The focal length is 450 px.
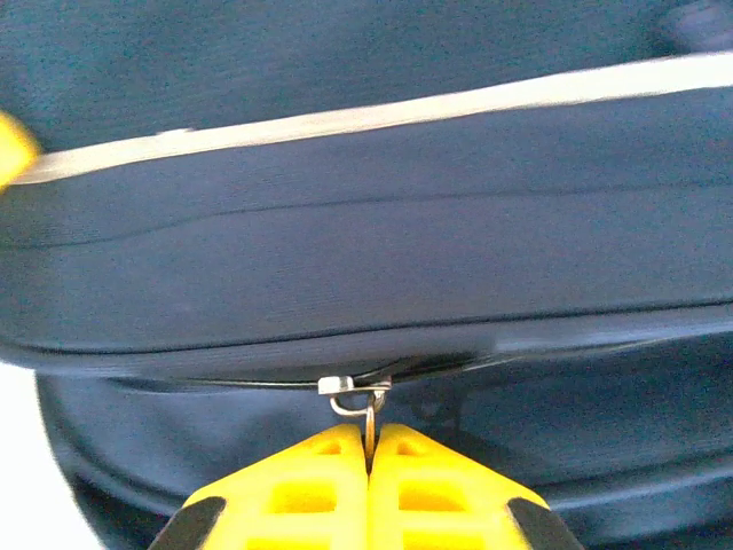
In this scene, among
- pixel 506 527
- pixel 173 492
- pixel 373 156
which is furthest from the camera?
pixel 173 492

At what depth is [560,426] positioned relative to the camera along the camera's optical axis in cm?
10.5

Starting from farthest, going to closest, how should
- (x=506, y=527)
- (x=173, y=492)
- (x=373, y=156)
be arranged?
(x=173, y=492) > (x=373, y=156) > (x=506, y=527)

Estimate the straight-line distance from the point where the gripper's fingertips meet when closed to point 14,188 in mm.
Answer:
104

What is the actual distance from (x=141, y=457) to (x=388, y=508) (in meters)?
0.084

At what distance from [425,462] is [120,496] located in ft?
0.302

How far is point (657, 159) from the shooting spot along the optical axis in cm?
8.9

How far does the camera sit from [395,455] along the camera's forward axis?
7.7 centimetres

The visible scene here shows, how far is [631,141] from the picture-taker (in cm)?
9.0

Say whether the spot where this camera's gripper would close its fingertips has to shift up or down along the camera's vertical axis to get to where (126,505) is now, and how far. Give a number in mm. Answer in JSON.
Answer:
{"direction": "down", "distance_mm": 25}

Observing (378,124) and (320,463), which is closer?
(320,463)

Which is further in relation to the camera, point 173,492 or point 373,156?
point 173,492

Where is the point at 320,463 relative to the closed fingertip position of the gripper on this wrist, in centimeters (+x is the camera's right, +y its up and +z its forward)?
(-0.8, 0.6, -1.9)

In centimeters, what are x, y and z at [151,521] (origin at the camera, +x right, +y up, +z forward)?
(-5.7, -6.4, 11.8)

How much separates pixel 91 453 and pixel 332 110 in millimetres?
109

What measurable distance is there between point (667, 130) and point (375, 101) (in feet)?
0.195

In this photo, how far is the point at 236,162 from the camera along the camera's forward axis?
0.326 ft

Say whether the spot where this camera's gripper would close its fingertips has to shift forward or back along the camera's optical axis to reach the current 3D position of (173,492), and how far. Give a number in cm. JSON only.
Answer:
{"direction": "forward", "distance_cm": 2.3}

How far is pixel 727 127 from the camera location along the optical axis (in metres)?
0.087

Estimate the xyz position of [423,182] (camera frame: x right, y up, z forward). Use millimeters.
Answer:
(12, 19, 92)

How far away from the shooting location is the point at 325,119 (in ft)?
0.326

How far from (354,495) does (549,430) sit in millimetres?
61

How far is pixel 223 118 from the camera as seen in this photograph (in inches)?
4.05

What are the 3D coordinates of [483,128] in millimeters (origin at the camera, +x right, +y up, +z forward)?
(24, 31, 93)

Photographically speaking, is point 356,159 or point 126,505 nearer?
point 356,159

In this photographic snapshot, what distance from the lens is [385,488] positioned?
0.066 metres

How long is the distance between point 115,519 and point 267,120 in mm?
111
